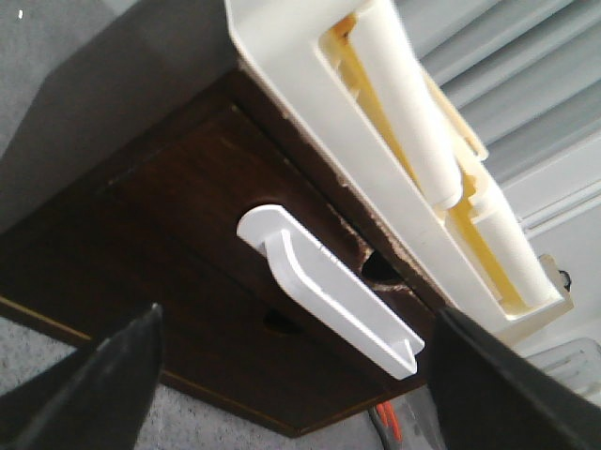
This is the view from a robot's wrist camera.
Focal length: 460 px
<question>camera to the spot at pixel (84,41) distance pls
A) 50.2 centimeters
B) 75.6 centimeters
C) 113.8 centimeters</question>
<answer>A</answer>
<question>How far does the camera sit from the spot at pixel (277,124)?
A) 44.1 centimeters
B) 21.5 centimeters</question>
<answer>B</answer>
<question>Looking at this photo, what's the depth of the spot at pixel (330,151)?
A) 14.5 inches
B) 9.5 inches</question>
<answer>B</answer>
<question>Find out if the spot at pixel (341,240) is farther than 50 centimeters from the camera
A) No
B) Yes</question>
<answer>A</answer>
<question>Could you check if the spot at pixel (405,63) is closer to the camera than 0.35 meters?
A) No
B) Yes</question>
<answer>B</answer>
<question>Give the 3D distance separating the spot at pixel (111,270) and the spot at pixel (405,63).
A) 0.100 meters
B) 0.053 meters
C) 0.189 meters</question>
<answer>C</answer>
